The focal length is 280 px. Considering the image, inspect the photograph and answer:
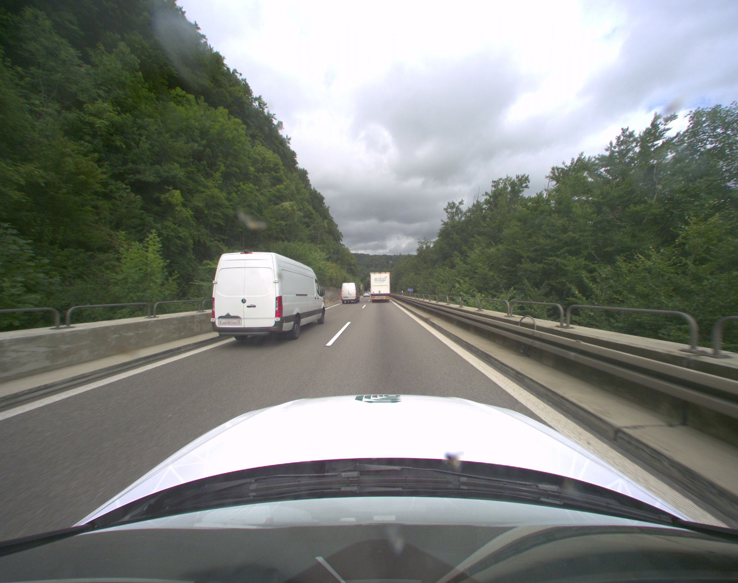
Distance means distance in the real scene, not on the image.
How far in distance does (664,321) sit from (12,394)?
14047mm

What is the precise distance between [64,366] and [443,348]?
777 centimetres

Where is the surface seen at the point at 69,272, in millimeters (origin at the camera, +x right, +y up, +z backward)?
(-13369, 767, -12122)

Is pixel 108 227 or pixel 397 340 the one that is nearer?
pixel 397 340

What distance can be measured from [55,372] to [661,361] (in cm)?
893

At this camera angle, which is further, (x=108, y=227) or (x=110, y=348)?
(x=108, y=227)

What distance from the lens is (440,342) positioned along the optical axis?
8.03 meters

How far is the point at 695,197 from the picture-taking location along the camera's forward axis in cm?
1481

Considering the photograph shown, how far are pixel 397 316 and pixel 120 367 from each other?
12.7 metres

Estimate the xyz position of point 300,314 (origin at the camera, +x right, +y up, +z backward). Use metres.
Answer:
(-2.53, -0.85, -9.50)

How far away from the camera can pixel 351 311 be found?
20657mm

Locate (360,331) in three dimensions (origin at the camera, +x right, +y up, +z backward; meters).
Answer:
(-0.50, -1.56, -10.43)

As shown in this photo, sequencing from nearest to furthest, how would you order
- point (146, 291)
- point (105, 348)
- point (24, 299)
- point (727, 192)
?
point (105, 348) < point (24, 299) < point (146, 291) < point (727, 192)

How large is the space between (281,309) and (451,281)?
89.1 feet

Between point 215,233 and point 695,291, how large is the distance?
1398 inches

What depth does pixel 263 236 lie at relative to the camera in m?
33.9

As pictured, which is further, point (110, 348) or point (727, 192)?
point (727, 192)

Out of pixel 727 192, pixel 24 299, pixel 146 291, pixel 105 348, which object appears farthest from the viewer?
pixel 727 192

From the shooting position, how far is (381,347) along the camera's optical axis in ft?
24.4

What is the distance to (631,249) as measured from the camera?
1470cm

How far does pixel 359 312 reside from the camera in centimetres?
1995

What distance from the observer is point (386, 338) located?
28.6ft

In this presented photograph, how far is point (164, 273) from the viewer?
12.4 metres
